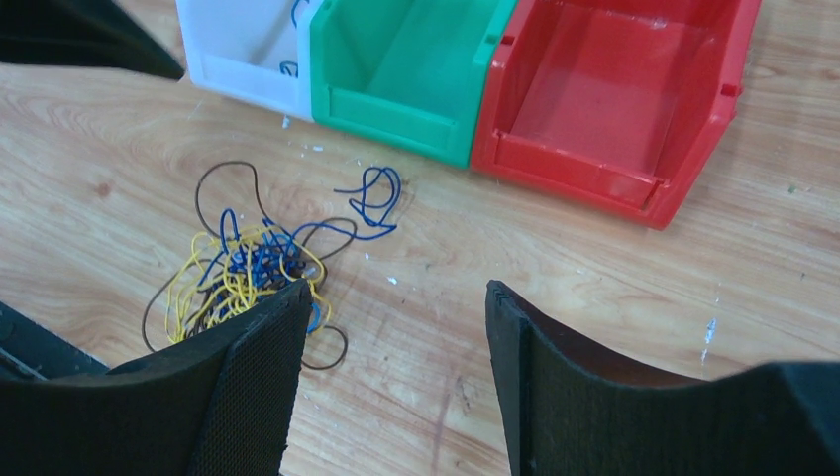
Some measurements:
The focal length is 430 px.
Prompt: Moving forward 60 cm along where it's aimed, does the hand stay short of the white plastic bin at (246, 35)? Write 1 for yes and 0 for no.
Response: 0

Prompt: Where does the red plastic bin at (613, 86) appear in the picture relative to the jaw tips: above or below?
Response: above

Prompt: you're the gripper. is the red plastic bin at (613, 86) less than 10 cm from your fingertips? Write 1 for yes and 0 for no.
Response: 0

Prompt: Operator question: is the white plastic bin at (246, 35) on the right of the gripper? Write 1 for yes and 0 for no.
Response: 0

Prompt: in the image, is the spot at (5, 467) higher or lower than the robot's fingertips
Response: lower

